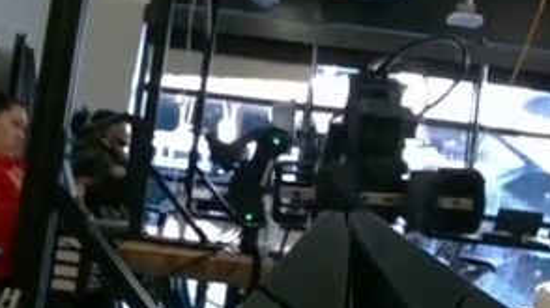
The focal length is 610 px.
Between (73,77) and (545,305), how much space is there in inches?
22.35

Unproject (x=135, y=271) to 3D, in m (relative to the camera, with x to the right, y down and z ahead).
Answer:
(-0.380, 0.322, 1.695)

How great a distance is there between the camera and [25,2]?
150.62 inches

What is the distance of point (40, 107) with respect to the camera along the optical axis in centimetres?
72.4

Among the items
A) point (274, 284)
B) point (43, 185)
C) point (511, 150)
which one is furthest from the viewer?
point (511, 150)

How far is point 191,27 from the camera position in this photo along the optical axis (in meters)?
3.85

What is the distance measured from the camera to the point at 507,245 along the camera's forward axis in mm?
3765

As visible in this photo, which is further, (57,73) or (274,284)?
(57,73)

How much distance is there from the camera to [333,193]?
52.4 cm

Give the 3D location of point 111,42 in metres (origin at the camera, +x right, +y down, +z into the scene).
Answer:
(-0.976, -0.674, 3.674)

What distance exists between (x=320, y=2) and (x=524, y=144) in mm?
1800

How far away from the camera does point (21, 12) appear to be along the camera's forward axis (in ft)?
12.51

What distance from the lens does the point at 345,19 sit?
4376mm

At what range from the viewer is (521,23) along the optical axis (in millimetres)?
4318

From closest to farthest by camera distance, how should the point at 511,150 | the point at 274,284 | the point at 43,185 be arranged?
the point at 274,284, the point at 43,185, the point at 511,150

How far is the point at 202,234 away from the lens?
1967 mm

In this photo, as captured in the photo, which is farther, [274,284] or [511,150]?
[511,150]

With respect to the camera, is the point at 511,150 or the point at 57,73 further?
the point at 511,150

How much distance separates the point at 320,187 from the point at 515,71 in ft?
13.72

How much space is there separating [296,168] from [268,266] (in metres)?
1.15

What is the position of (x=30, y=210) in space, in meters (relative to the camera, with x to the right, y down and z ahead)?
(-0.283, 0.065, 0.720)

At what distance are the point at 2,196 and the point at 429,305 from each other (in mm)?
2111
